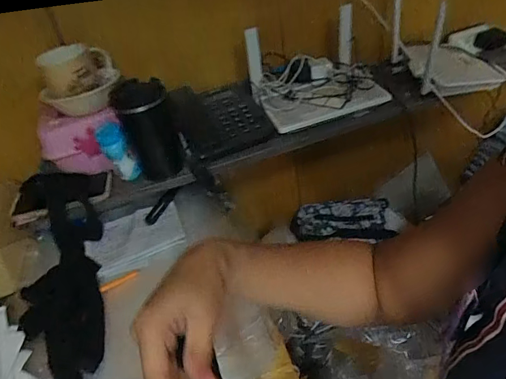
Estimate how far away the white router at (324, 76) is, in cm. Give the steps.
Endpoints: (255, 101), (366, 67)
Actual size ~ 21.7 cm
Apparent size = sqrt((366 - 255)**2 + (101 - 67)**2) = 116 px
Focal length ~ 390 px
Depth = focal length * actual size / apparent size = 390 * 21.7 / 116 = 73.0 cm
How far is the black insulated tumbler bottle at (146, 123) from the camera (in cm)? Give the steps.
Endpoints: (129, 78), (174, 176)
Actual size ~ 17.6 cm
Apparent size = sqrt((174 - 129)**2 + (176 - 78)**2) = 108 px
Depth = focal length * actual size / apparent size = 390 * 17.6 / 108 = 63.6 cm
